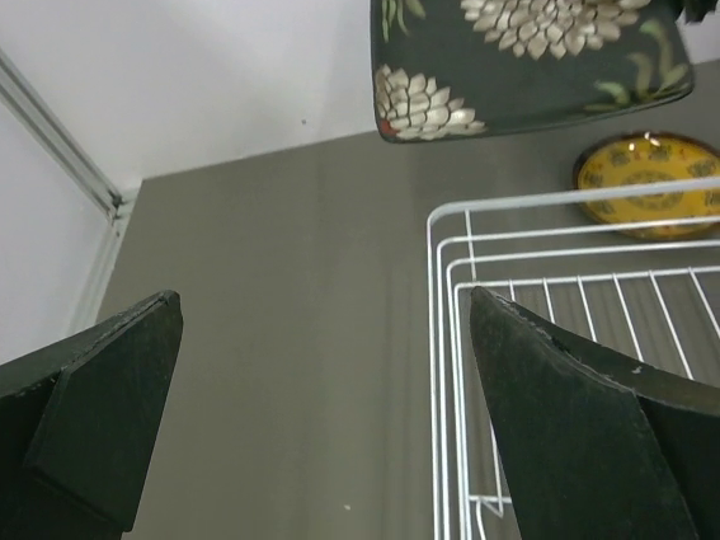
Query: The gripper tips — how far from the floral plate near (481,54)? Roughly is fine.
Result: About 11 inches
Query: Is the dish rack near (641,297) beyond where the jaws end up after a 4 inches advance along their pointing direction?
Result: Yes
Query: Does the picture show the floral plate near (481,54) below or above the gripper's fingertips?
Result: Above
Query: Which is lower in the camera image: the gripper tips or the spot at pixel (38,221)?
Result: The gripper tips
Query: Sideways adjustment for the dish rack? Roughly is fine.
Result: 11 inches to the right
